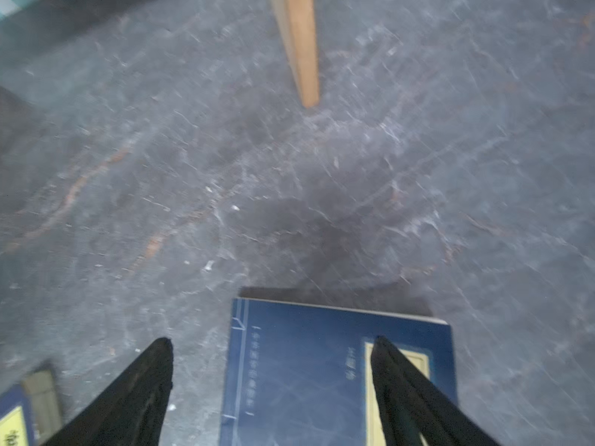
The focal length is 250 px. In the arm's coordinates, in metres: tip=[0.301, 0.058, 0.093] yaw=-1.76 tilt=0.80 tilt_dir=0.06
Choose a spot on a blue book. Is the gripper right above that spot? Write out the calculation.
Blue book: at (298, 396)
Spot straight below the gripper: (296, 331)
Gap right in the picture ≈ 0.000 m
Gap up in the picture ≈ -0.034 m
Picture right, in the arm's axes = (cos(yaw), sin(yaw)) = (cos(-1.76), sin(-1.76)) = (-0.188, -0.982)
Picture up, in the arm's axes = (-sin(yaw), cos(yaw)) = (0.982, -0.188)
Move = gap right × picture right + gap up × picture up = 0.000 × (-0.188, -0.982) + (-0.034) × (0.982, -0.188) = (-0.033, 0.006) m
New position = tip + move = (0.301, 0.058) + (-0.033, 0.006) = (0.268, 0.064) m
Distance to move = √((-0.033)² + 0.006²) = 0.034 m
Lined up (within 0.02 m)? 0.034 ≥ 0.02, so no
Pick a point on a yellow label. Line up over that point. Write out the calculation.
Yellow label: at (9, 428)
Spot straight below the gripper: (296, 331)
Gap right in the picture ≈ -0.216 m
Gap up in the picture ≈ -0.067 m
Picture right, in the arm's axes = (cos(yaw), sin(yaw)) = (cos(-1.76), sin(-1.76)) = (-0.188, -0.982)
Picture up, in the arm's axes = (-sin(yaw), cos(yaw)) = (0.982, -0.188)
Move = gap right × picture right + gap up × picture up = -0.216 × (-0.188, -0.982) + (-0.067) × (0.982, -0.188) = (-0.025, 0.225) m
New position = tip + move = (0.301, 0.058) + (-0.025, 0.225) = (0.276, 0.283) m
Distance to move = √((-0.025)² + 0.225²) = 0.226 m
Lined up already (within 0.02 m)? 0.226 ≥ 0.02, so no
